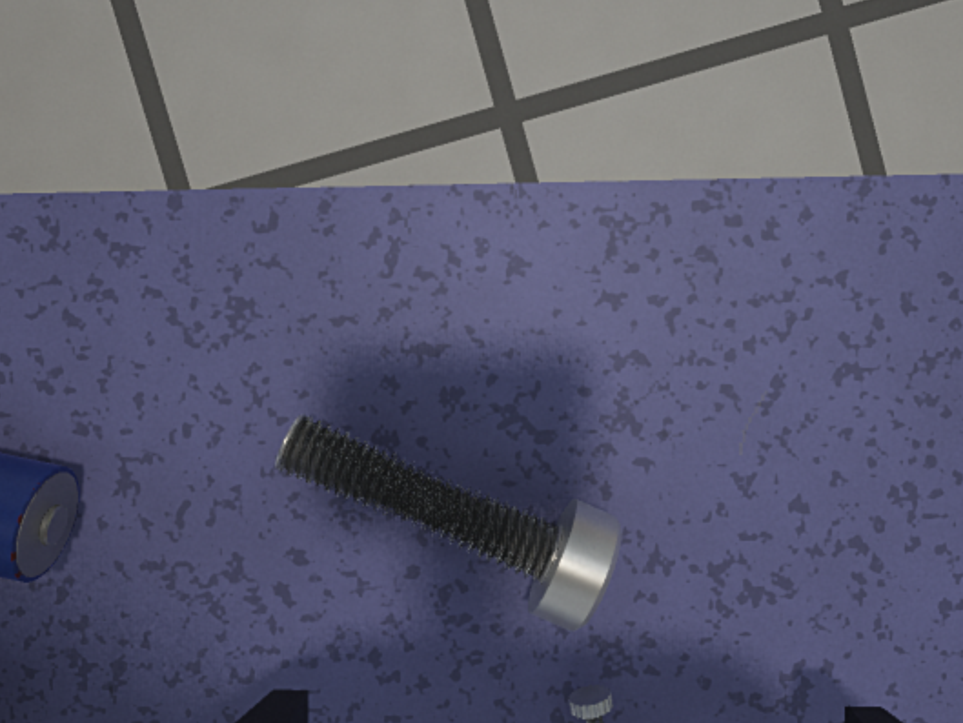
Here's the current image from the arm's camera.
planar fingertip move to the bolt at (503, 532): Left: 0.011 m; up: 0.025 m.
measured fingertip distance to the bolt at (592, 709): 0.014 m.
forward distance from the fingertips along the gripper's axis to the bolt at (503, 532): 0.008 m.
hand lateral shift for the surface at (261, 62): Left: 0.051 m.
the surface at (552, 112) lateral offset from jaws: Left: 0.003 m.
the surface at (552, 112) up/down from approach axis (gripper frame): Up: 0.091 m.
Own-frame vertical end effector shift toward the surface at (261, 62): Up.
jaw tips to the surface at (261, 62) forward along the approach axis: 0.023 m.
